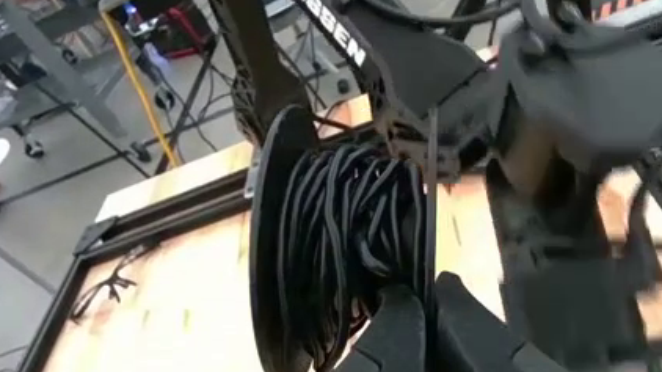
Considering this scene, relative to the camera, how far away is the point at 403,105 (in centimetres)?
29.8

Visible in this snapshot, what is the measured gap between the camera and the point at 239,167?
835 millimetres

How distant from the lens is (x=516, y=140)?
0.711 ft

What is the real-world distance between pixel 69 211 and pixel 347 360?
3.12 metres

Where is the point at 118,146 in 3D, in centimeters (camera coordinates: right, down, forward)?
(-118.8, -21.5, 300.0)

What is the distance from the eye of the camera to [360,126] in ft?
2.37

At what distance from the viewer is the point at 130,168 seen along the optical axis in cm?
292.5

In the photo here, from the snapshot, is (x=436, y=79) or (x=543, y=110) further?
(x=436, y=79)

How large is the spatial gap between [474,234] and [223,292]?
12.30 inches

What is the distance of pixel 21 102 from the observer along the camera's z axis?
3.43 m

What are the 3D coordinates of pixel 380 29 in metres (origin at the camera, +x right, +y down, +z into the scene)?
(0.031, -0.094, 0.311)

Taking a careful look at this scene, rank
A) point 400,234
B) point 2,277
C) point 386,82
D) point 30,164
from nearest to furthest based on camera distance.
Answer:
point 400,234 → point 386,82 → point 2,277 → point 30,164

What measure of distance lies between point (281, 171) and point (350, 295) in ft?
0.12

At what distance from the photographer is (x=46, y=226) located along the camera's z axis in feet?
9.35

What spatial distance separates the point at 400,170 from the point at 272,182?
3.1 centimetres

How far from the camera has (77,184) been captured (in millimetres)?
3081

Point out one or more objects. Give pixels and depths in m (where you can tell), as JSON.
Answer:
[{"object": "cord spool", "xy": [344, 248]}, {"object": "dark arm link", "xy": [328, 11], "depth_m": 0.314}]

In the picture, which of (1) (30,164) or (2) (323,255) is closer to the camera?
(2) (323,255)
